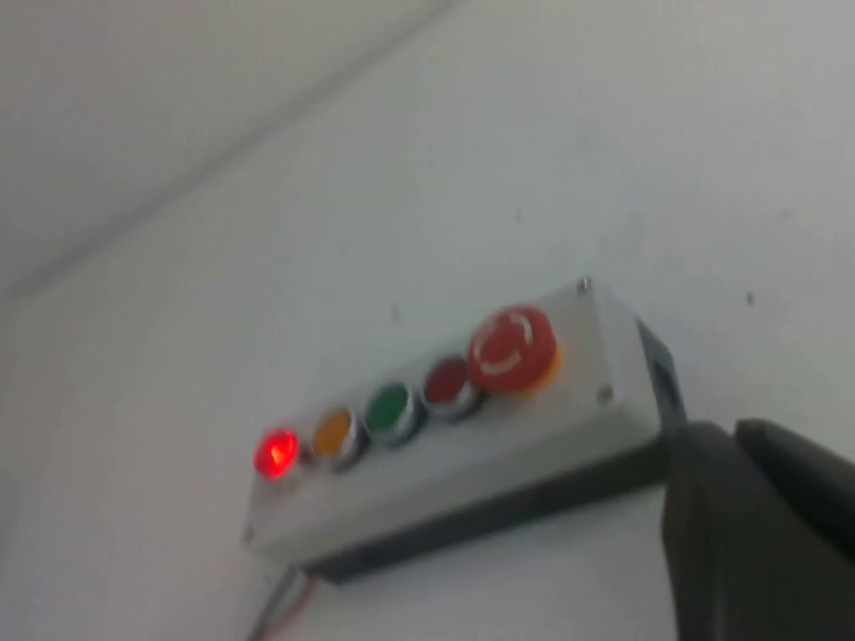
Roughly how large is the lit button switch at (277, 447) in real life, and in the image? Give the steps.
True span: about 2.5 cm
Edges: (277, 429), (277, 481)
Span in the image = 481 - 429 = 52 px
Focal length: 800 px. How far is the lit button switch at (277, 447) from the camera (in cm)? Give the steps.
Depth = focal length * true span / span in the image = 800 * 2.5 / 52 = 38.5 cm
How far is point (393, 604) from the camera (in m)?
0.395
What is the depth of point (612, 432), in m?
0.301
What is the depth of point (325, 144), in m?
0.772
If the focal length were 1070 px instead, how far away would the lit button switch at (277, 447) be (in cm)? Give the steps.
Depth = focal length * true span / span in the image = 1070 * 2.5 / 52 = 51.4 cm
